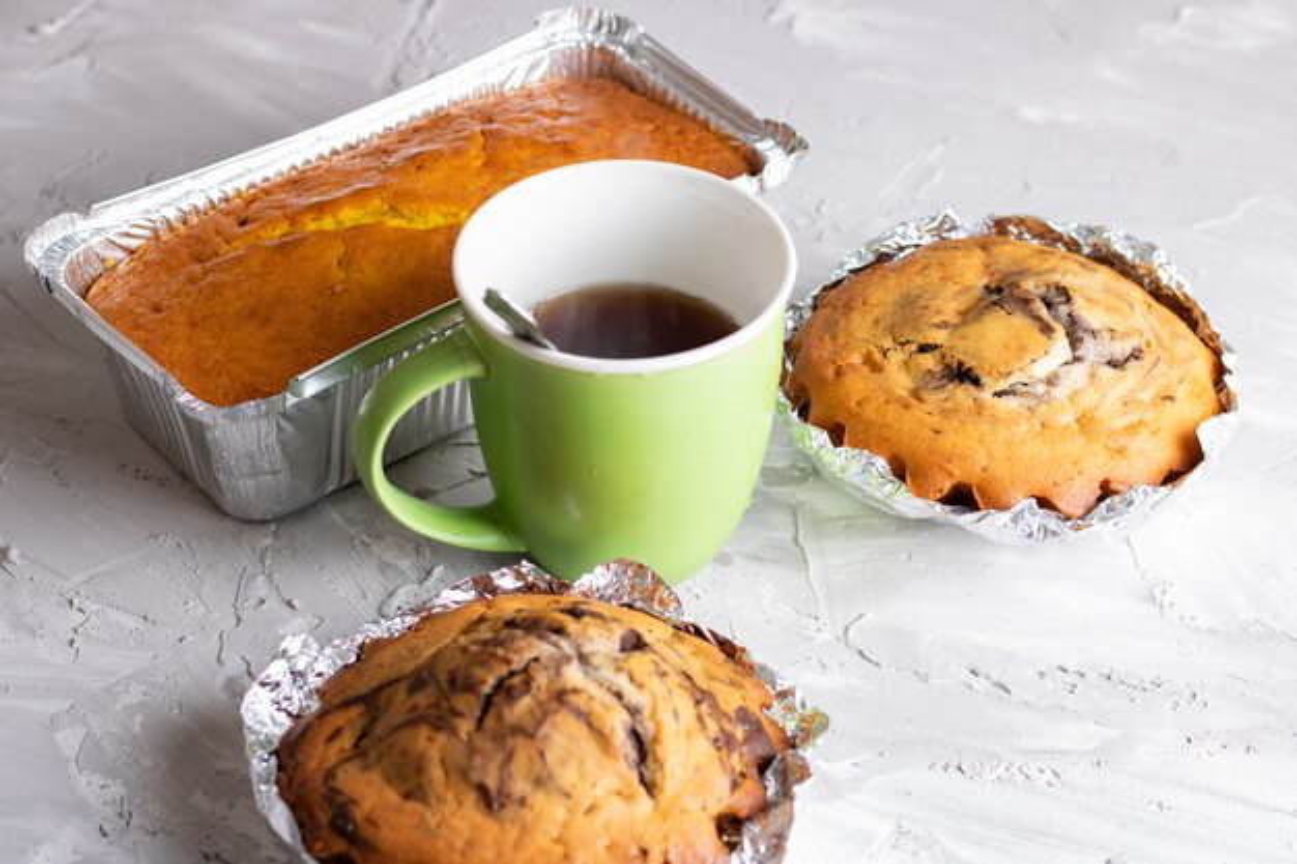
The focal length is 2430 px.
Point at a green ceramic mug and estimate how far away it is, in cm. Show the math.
Pixel: (587, 409)
Endpoints: (504, 550), (711, 177)
Apparent size = √((711 - 504)² + (550 - 177)²) = 427 px
Real size ≈ 11.1 cm
Depth = focal length · real size / apparent size = 2430 · 11.1 / 427 = 63.2 cm
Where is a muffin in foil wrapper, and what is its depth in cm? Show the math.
Pixel: (1022, 514)
Endpoints: (790, 423), (1221, 340)
Apparent size = √((1221 - 790)² + (423 - 340)²) = 439 px
Real size ≈ 12.0 cm
Depth = focal length · real size / apparent size = 2430 · 12.0 / 439 = 66.4 cm
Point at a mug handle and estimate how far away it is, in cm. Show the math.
Pixel: (382, 423)
Endpoints: (407, 357), (450, 543)
Apparent size = √((450 - 407)² + (543 - 357)²) = 191 px
Real size ≈ 4.9 cm
Depth = focal length · real size / apparent size = 2430 · 4.9 / 191 = 62.3 cm
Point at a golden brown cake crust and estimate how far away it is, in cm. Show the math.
Pixel: (367, 235)
Endpoints: (131, 340), (659, 104)
Apparent size = √((659 - 131)² + (340 - 104)²) = 578 px
Real size ≈ 16.7 cm
Depth = focal length · real size / apparent size = 2430 · 16.7 / 578 = 70.2 cm
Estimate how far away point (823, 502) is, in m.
0.693
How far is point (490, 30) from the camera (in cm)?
87.9
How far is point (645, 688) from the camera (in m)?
0.567
